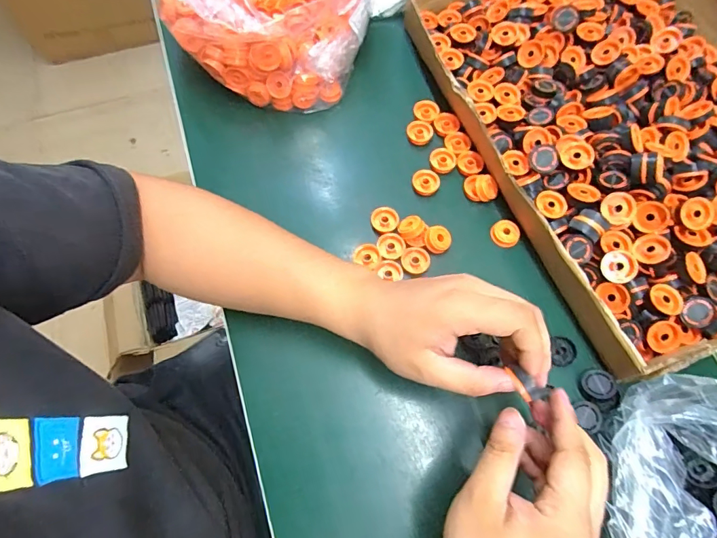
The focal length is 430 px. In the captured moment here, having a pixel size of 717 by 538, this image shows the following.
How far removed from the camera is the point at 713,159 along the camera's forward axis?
38.0cm

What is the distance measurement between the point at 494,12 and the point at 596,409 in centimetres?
41.5

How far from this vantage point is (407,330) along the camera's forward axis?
0.28 metres

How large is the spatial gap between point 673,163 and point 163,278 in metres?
0.46

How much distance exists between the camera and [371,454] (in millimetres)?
345

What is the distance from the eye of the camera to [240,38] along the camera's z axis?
40.5 cm

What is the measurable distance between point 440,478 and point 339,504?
83 mm

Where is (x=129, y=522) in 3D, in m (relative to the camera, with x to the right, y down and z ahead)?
(-0.155, 0.171, 0.288)

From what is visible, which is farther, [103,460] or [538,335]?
[103,460]

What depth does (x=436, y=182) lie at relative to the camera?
16.85 inches

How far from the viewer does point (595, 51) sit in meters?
0.44

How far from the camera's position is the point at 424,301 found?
27.9 centimetres

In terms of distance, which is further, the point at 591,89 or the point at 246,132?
the point at 246,132

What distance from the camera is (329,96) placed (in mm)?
469

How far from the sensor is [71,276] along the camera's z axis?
11.18 inches

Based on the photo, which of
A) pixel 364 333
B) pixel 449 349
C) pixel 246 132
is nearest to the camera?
pixel 449 349

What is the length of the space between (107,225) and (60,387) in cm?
11.6

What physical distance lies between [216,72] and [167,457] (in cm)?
37.2

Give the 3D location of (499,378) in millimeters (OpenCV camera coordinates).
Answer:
(90, 70, 273)

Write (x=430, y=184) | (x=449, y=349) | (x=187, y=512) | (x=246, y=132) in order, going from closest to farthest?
(x=449, y=349) → (x=187, y=512) → (x=430, y=184) → (x=246, y=132)

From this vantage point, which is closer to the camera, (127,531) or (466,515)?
(466,515)

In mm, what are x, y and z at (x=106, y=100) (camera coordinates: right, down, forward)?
(-865, -578, 1467)

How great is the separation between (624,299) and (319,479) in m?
0.28
